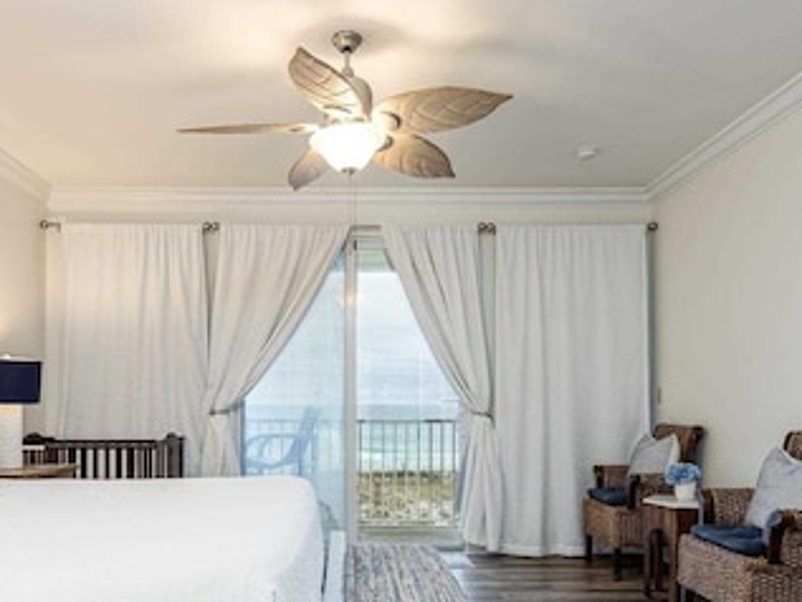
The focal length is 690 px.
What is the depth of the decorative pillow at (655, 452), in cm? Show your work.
Edges: (631, 455), (680, 455)
True size ~ 33.2 cm
Apparent size = 680 - 631 = 49 px
Depth = focal length * true size / apparent size = 690 * 33.2 / 49 = 467.5 cm
